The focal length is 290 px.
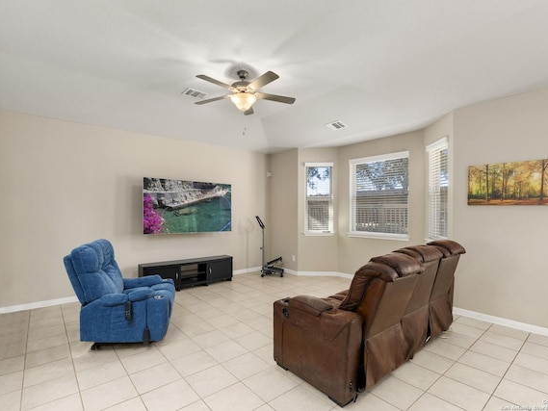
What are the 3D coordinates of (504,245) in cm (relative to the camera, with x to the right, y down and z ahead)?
(281, 49, 354)

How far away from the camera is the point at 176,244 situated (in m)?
5.44

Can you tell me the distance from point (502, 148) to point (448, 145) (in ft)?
2.16

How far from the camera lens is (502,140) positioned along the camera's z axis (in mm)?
3560

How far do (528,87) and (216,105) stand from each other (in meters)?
4.02

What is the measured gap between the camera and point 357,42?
2844 mm

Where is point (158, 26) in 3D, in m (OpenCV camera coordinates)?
(-1.05, -1.62, 2.63)

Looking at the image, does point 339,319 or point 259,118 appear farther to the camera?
point 259,118

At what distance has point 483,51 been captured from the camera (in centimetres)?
288

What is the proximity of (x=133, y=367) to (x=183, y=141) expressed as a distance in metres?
3.96

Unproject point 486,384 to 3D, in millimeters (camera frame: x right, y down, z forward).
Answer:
(1738, 1463, 2371)

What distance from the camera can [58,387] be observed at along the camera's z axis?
2.34 meters

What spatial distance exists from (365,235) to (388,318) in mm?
3534

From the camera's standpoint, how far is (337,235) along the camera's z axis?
20.3 feet

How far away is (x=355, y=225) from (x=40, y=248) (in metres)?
5.29

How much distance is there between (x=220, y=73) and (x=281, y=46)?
0.89m

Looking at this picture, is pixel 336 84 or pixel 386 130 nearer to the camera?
pixel 336 84

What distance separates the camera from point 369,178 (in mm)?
5704

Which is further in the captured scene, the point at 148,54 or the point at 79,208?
the point at 79,208

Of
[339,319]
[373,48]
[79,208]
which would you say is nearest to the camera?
[339,319]

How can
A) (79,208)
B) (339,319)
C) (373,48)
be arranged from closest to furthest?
(339,319) < (373,48) < (79,208)

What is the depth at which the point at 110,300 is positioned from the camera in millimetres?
2889

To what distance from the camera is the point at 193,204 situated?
537cm
